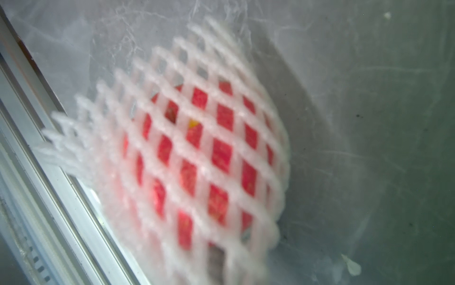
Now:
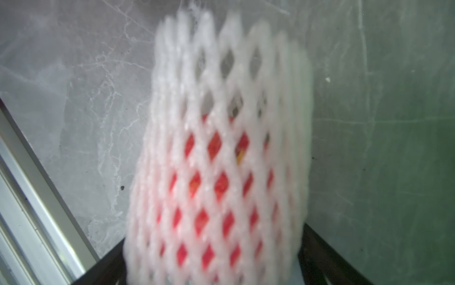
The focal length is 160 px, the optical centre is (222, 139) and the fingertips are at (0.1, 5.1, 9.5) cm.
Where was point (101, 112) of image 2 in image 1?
[122, 69]
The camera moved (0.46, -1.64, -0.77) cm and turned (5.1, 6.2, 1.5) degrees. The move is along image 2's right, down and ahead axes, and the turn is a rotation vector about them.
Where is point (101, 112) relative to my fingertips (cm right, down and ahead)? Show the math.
In image 1: (122, 69)
Lens distortion: small
Without the rotation = (122, 69) rotated by (-5.1, -6.2, -1.5) degrees = (98, 84)
Parallax in y = 84 − 112 = -28 px
Pixels from centre = 84 − 139 = -55 px
Depth = (focal length × move down − pixels from centre × move ahead) ÷ parallax = (160 × (-1.64) − (-55) × (-0.77)) ÷ (-28) = (-262.4 − 42.35) ÷ (-28) = -304.75 ÷ (-28) = 10.9 cm
Right of the camera ≈ -8.3 cm
Down from the camera ≈ -1.7 cm
Offset = (right, down, depth) − fingertips = (-8.3, -1.7, 10.9) − (0.1, 5.1, 9.5) = (-8.4, -6.8, 1.4) cm
Between the fingers? no
